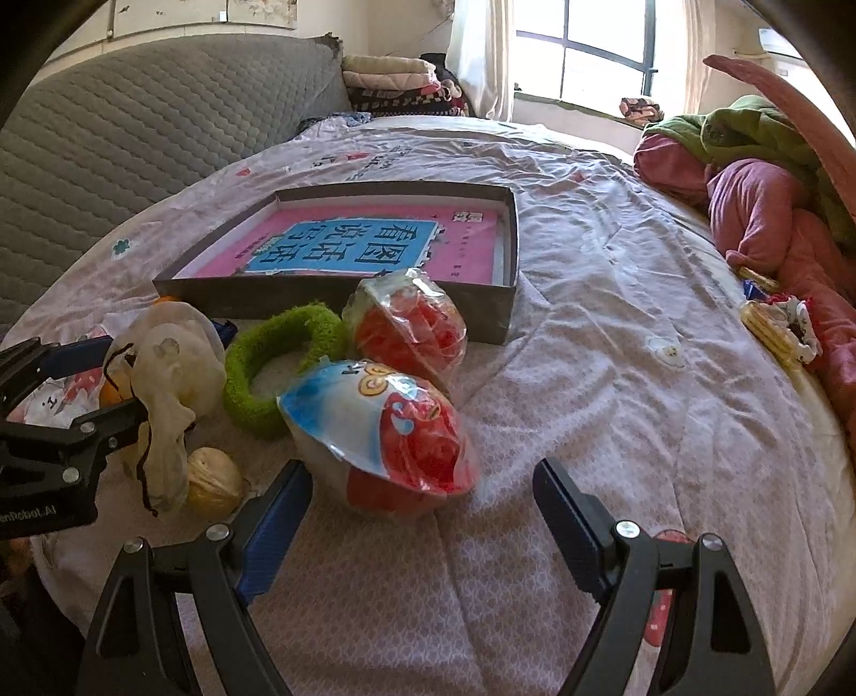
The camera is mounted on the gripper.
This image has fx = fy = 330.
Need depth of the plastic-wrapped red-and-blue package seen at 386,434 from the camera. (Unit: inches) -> Approx. 3.6 in
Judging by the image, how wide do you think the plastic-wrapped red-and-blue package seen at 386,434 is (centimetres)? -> Approx. 5.1 cm
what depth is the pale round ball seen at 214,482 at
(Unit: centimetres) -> Approx. 11.0 cm
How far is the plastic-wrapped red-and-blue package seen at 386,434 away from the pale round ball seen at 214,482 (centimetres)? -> Approx. 8.3 cm
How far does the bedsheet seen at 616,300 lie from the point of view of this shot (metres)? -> Approx. 0.218 m
